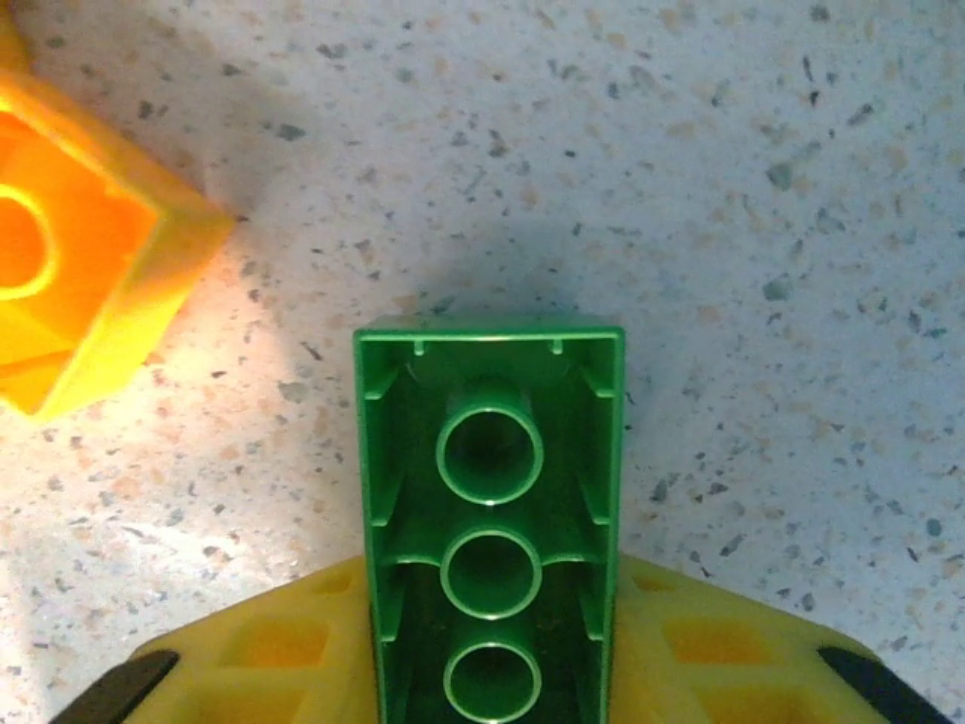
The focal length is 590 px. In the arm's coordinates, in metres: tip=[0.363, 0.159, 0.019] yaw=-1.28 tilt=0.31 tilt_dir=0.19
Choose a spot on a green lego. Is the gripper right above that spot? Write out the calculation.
Green lego: pixel (468, 558)
Spot straight below the gripper: (493, 587)
Error right in the image ≈ -0.004 m
Error up in the image ≈ 0.010 m
Image right, in the arm's axes = (cos(yaw), sin(yaw)) = (cos(-1.28), sin(-1.28)) = (0.287, -0.958)
Image up, in the arm's axes = (-sin(yaw), cos(yaw)) = (0.958, 0.287)
Move = error right × image right + error up × image up = -0.004 × (0.287, -0.958) + 0.010 × (0.958, 0.287) = (0.008, 0.007) m
New position = tip + move = (0.363, 0.159) + (0.008, 0.007) = (0.371, 0.166) m
Length of the move = √(0.008² + 0.007²) = 0.011 m
Lined up (within 0.02 m)? 0.011 < 0.02, so yes
